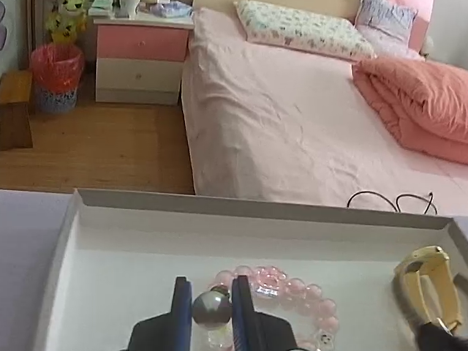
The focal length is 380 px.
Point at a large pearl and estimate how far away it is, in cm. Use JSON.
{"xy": [211, 310], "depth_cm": 12.4}
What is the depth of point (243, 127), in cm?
102.2
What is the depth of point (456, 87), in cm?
106.2
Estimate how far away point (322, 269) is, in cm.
26.9
